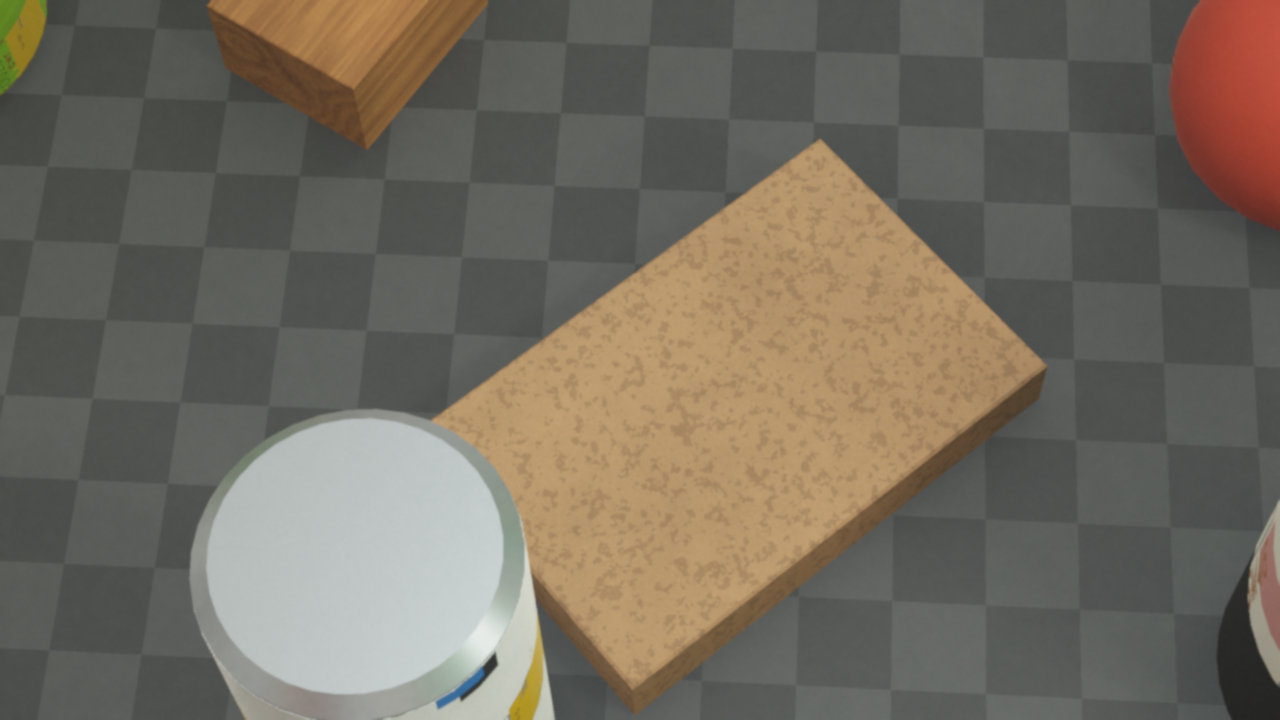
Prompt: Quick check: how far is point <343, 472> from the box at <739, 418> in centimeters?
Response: 14.3

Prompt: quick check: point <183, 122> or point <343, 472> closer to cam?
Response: point <343, 472>

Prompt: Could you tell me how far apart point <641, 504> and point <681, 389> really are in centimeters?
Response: 3.2

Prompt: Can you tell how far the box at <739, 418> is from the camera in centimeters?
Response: 61.6

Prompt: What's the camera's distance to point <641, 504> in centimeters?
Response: 60.7

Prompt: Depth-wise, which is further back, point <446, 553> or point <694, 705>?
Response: point <694, 705>

